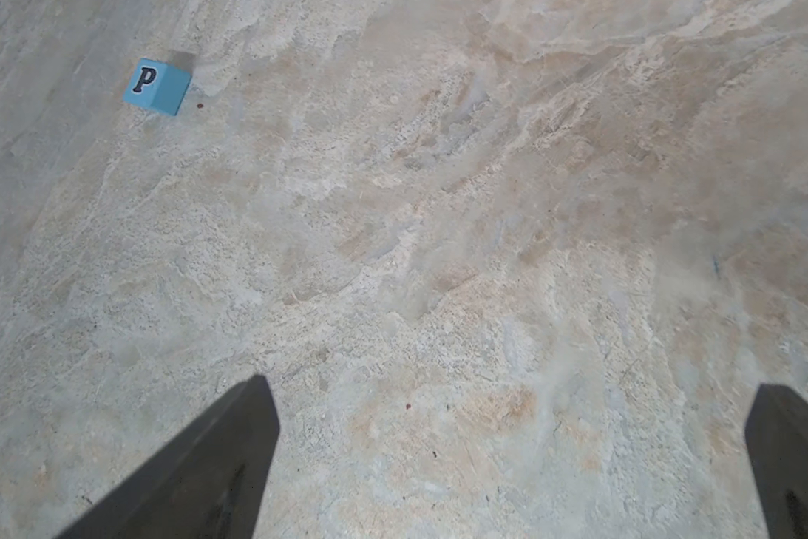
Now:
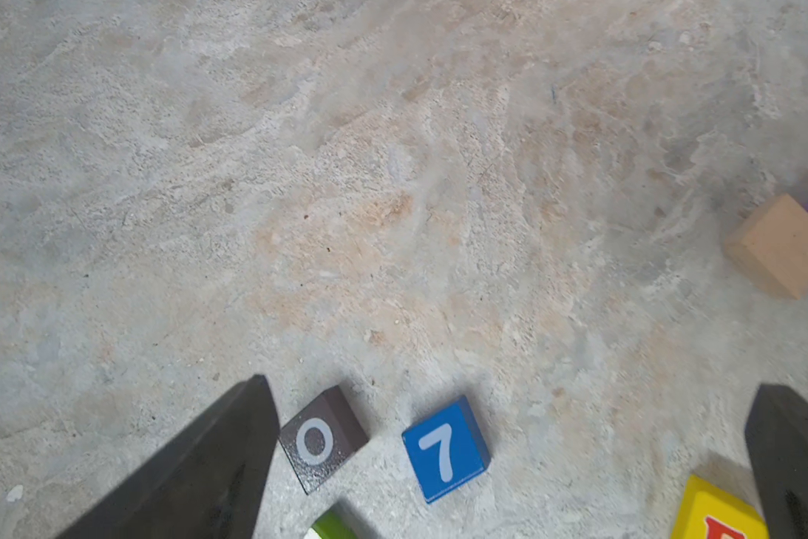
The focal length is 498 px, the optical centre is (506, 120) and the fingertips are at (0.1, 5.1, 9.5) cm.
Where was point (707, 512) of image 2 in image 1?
out of view
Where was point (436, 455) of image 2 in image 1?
out of view
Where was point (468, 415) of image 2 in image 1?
out of view
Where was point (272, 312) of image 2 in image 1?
[370, 529]
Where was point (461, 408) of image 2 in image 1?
out of view
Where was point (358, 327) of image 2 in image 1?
out of view
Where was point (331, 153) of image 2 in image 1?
[436, 325]
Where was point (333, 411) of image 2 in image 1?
out of view
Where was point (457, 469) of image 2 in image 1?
out of view
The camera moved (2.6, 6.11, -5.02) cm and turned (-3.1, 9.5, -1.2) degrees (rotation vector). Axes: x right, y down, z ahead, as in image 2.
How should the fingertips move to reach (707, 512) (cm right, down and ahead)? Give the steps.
Same point in image 1: out of view, so can't triangulate
Depth by eye ≈ 20.5 cm
Right of the camera ≈ 8.3 cm
Down from the camera ≈ 15.0 cm
From the fingertips = (right, down, depth) - fingertips = (8.3, 15.0, 20.5) - (0.1, 5.1, 9.5) = (8.2, 9.9, 11.0) cm
Is that point where the fingertips would close? no
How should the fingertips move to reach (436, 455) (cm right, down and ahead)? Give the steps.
Same point in image 1: out of view, so can't triangulate
Depth by eye ≈ 22.4 cm
Right of the camera ≈ -3.1 cm
Down from the camera ≈ 14.0 cm
From the fingertips = (right, down, depth) - fingertips = (-3.1, 14.0, 22.4) - (0.1, 5.1, 9.5) = (-3.2, 8.9, 12.9) cm
Is that point where the fingertips would close? no
